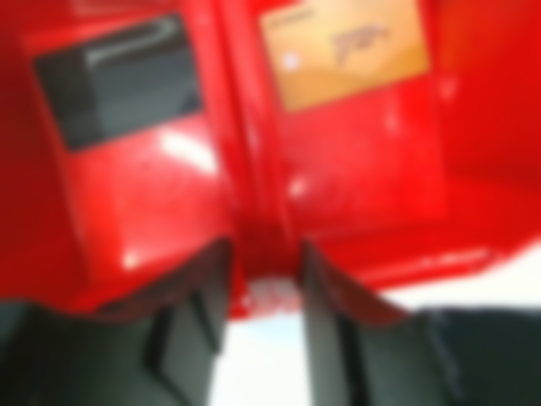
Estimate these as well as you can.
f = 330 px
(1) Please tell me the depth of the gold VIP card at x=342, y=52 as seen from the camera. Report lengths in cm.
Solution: 18.4
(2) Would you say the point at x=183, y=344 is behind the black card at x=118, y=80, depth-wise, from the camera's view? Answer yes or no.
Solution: no
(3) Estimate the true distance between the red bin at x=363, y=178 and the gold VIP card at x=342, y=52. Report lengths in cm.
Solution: 7.2
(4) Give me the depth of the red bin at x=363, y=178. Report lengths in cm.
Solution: 19.8
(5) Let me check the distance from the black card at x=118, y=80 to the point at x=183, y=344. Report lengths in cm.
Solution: 16.1
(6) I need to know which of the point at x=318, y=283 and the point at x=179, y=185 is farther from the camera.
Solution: point at x=179, y=185
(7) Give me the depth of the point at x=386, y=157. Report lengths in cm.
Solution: 19.6
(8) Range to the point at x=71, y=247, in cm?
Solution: 19.2
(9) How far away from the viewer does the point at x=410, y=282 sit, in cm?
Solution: 17.5
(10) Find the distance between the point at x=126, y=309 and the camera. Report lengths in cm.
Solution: 6.8
